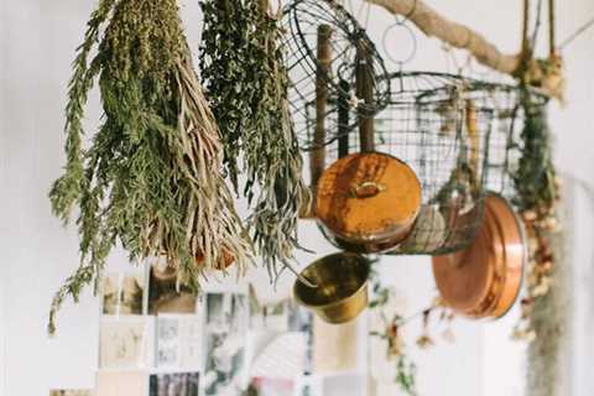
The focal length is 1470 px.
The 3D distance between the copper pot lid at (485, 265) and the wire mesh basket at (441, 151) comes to 0.8 ft.
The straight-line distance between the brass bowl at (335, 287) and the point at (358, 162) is 1.1 ft.
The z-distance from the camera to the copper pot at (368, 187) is 8.2 ft.
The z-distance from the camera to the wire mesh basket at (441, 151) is 9.7 ft.
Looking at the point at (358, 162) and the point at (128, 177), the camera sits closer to the point at (128, 177).
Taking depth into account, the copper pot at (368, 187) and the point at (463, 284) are 1.7 ft apart.
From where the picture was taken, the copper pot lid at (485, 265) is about 9.5 ft away.
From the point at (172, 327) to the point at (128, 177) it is 1.9 ft.
